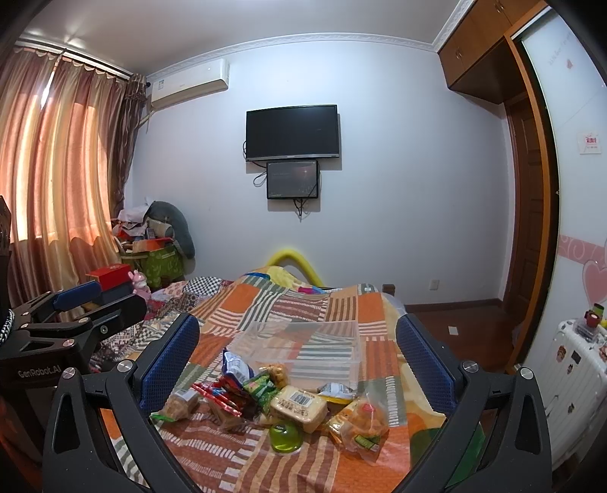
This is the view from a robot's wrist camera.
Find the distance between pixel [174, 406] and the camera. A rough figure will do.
Around 30 centimetres.

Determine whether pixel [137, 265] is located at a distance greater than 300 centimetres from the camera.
No.

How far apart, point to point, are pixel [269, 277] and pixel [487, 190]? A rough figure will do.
Around 201 centimetres.

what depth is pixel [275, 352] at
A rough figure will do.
Around 53 centimetres.

